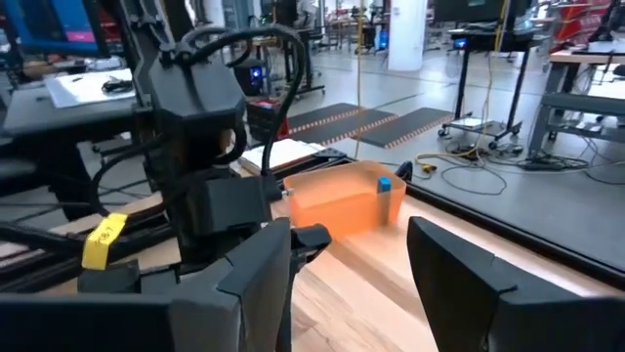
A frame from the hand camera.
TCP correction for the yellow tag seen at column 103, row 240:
142 mm to the left and 48 mm down
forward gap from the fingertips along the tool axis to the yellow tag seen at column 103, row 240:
70 mm
